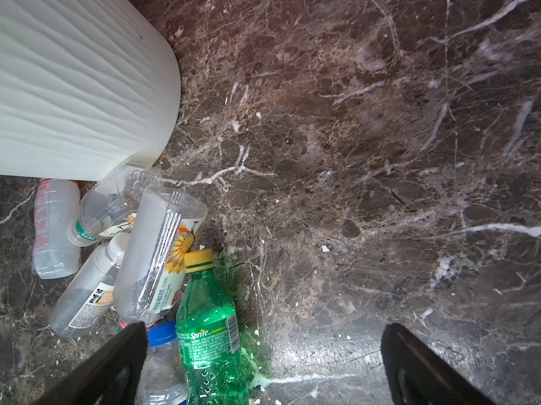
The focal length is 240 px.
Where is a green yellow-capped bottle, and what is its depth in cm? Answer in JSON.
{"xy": [207, 330], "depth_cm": 22.1}
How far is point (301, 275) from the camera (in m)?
0.247
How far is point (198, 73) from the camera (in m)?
0.316
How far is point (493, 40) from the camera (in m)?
0.198
